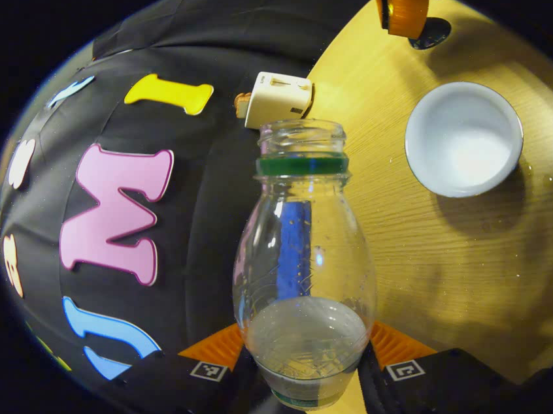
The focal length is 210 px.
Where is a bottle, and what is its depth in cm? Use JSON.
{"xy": [305, 283], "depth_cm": 7.2}
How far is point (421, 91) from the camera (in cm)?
12.8
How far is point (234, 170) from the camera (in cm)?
49.2
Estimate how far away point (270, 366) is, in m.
0.076
